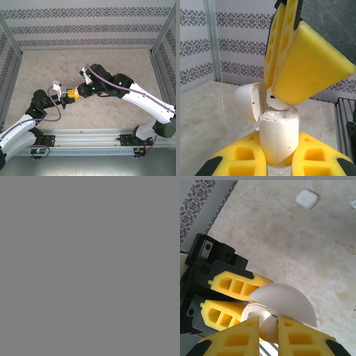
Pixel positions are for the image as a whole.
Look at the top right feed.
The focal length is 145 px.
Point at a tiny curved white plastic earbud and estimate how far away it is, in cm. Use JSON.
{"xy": [275, 101], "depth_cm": 8.2}
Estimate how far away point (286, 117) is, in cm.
7.5
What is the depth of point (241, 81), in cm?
89.4
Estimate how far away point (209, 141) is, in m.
0.436
